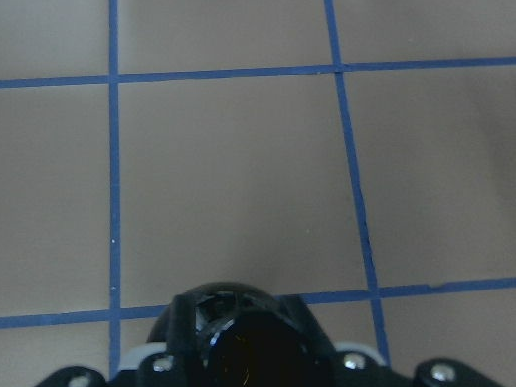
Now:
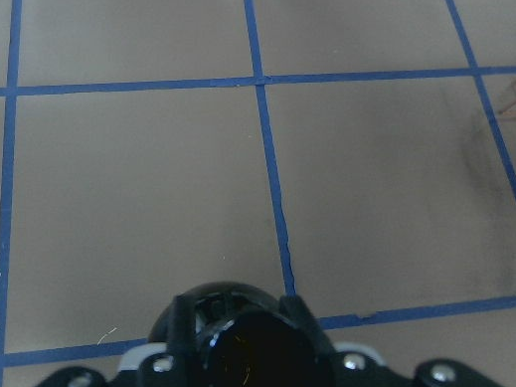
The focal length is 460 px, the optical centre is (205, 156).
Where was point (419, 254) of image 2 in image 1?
[487, 232]
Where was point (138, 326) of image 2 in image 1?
hidden
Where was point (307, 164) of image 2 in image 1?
[383, 147]
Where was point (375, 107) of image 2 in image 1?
[448, 94]
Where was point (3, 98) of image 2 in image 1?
[106, 85]
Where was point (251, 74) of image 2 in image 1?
[330, 61]
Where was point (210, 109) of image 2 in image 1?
[292, 95]
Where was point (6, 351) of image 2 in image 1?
[122, 306]
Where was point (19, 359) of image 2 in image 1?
[134, 313]
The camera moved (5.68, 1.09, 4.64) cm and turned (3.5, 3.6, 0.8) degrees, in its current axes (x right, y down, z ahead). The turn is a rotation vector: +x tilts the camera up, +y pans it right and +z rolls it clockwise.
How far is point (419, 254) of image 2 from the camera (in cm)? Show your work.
Same point in image 1: (487, 232)
Lens distortion: small
With the camera's turn undone = (487, 232) rotated by (-3.5, -3.6, -0.8) degrees = (453, 254)
Parallax in x = 453 − 419 = 34 px
Pixels from centre = 453 − 205 = 248 px
Depth = (focal length × move right − pixels from centre × move ahead) ÷ parallax = (460 × 5.68 − 248 × 4.64) ÷ 34 = (2612.8 − 1150.72) ÷ 34 = 1462.08 ÷ 34 = 43.0 cm
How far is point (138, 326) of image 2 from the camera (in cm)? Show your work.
Same point in image 1: hidden, so can't triangulate
Depth by eye ≈ 37.8 cm
